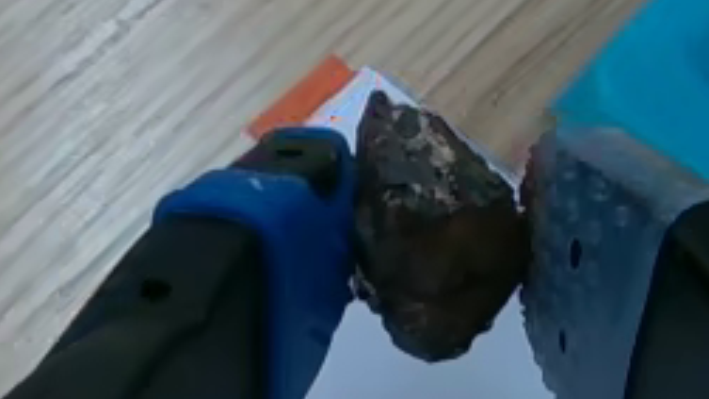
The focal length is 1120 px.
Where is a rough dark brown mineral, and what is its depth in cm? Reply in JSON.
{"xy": [439, 224], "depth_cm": 12.4}
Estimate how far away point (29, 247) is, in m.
0.154
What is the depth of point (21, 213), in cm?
15.6
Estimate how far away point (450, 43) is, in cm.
17.2
